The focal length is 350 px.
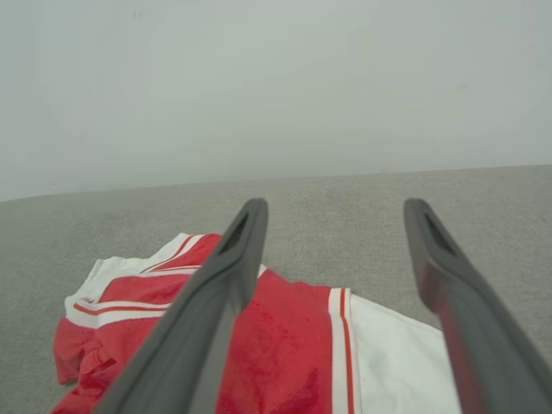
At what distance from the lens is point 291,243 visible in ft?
1.228

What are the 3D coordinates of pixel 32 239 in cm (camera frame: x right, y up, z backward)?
(-32.7, -4.3, -51.4)

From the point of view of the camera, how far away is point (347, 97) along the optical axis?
0.597 metres

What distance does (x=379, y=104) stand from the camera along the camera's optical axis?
589 millimetres

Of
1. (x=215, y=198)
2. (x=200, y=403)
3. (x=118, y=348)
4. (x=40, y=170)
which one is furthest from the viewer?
(x=40, y=170)

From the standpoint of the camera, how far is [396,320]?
255 mm

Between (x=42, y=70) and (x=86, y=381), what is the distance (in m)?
0.705

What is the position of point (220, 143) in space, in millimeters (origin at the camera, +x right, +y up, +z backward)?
(-111, 128, -714)

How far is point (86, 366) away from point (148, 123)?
0.579m

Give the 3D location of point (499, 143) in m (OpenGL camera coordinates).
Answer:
(0.408, 0.117, -0.569)

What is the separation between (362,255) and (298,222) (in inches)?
3.80

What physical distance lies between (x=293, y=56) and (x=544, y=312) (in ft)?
1.700

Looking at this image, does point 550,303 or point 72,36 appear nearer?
point 550,303

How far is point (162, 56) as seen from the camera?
64.3cm

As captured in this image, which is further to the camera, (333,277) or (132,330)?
(333,277)

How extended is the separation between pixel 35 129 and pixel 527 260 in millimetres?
941

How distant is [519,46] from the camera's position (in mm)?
480

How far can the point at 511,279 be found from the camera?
0.894 feet

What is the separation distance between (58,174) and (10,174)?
0.141m

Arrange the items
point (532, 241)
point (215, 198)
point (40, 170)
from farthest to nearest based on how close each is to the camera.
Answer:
point (40, 170)
point (215, 198)
point (532, 241)

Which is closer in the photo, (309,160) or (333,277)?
(333,277)

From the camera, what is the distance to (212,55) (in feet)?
2.030

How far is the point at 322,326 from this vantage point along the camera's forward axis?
247 mm
